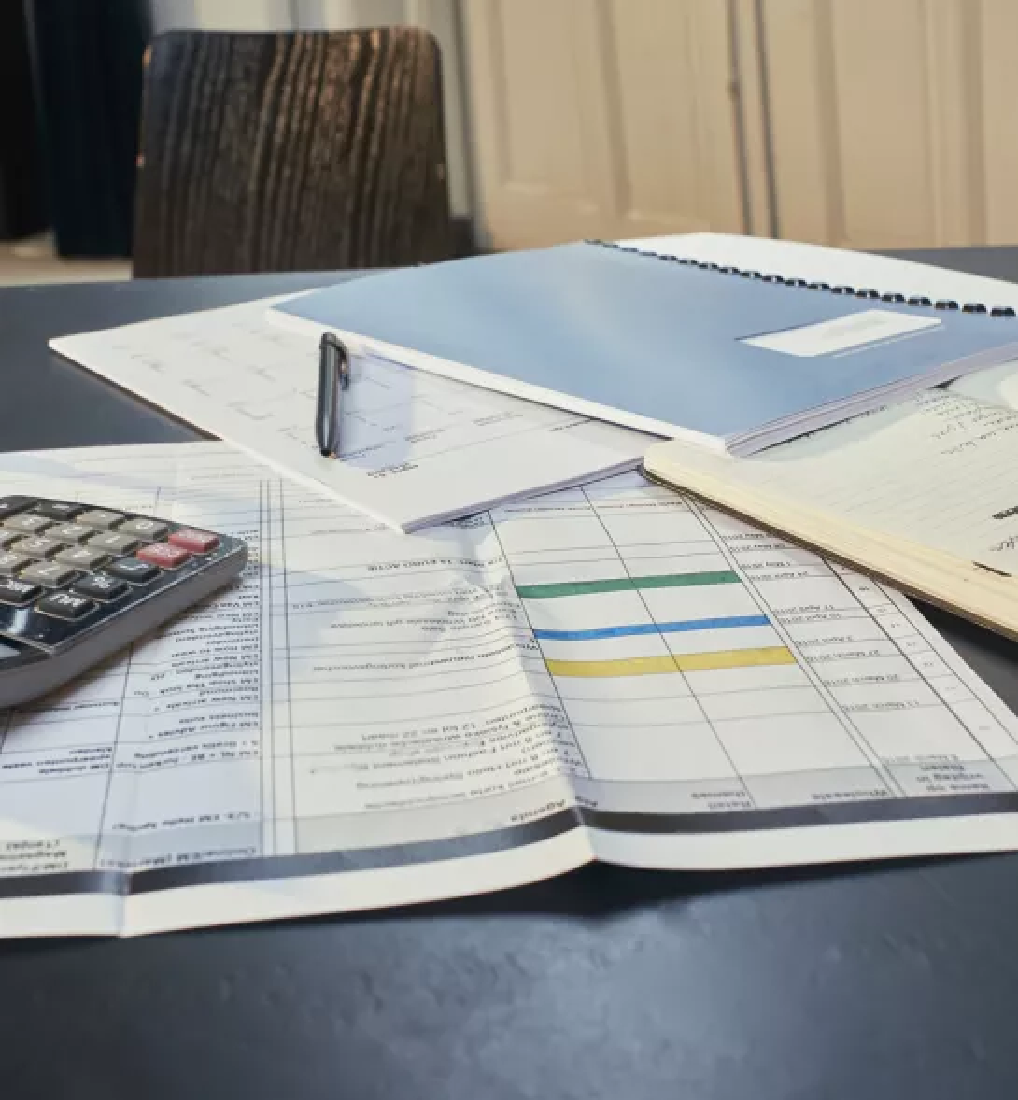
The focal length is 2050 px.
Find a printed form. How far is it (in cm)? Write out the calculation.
Pixel: (381, 415)
Edges: (51, 342), (634, 465)
Size in the image = √((634 − 51)² + (465 − 342)²) = 596 px
True size ≈ 27.3 cm
Depth = focal length × true size ÷ size in the image = 2050 × 27.3 ÷ 596 = 93.9 cm
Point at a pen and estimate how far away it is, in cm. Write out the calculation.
Pixel: (329, 393)
Edges: (325, 456), (331, 333)
Size in the image = √((331 − 325)² + (456 − 333)²) = 123 px
True size ≈ 5.7 cm
Depth = focal length × true size ÷ size in the image = 2050 × 5.7 ÷ 123 = 95.0 cm
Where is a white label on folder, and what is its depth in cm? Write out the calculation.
Pixel: (843, 333)
Edges: (744, 342), (938, 318)
Size in the image = √((938 − 744)² + (342 − 318)²) = 195 px
True size ≈ 9.3 cm
Depth = focal length × true size ÷ size in the image = 2050 × 9.3 ÷ 195 = 97.8 cm
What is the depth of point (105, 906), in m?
0.602
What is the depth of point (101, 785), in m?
0.646
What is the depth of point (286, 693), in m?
0.688
